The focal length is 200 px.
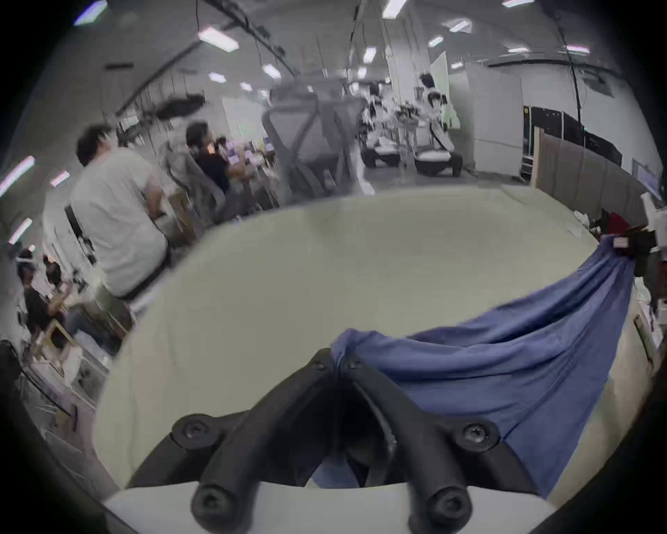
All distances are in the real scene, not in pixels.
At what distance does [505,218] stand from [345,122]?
2.602 feet

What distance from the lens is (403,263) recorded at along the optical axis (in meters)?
0.448

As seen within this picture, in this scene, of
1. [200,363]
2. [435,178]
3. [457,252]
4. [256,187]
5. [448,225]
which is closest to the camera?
[200,363]

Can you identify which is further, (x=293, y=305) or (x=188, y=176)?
(x=188, y=176)

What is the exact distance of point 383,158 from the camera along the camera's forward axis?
308.1 cm

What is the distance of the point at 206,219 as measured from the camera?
1209 millimetres

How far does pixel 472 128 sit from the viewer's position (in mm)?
1934

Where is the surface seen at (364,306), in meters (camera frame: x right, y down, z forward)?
(0.060, 0.075, 0.378)

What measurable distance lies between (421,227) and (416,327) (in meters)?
0.348

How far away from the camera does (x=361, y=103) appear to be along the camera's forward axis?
72.5 cm

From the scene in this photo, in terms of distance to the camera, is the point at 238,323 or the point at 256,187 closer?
the point at 238,323

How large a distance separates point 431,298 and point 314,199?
851mm

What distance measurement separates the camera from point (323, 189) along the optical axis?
0.987 meters

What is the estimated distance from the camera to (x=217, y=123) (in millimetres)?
4432

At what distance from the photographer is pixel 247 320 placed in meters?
0.405

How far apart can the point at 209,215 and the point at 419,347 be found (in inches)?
58.73

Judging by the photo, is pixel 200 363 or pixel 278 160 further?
pixel 278 160

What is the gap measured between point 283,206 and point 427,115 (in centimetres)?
239.1

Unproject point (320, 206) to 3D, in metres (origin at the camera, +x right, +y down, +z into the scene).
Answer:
(-0.057, -0.263, 0.827)

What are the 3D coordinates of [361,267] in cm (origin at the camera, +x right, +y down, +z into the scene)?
(6.5, 0.0, 46.9)

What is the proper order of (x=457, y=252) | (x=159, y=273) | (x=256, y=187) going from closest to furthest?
1. (x=457, y=252)
2. (x=159, y=273)
3. (x=256, y=187)

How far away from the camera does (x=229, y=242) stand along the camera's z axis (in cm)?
75.8

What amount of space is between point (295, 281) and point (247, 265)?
206mm
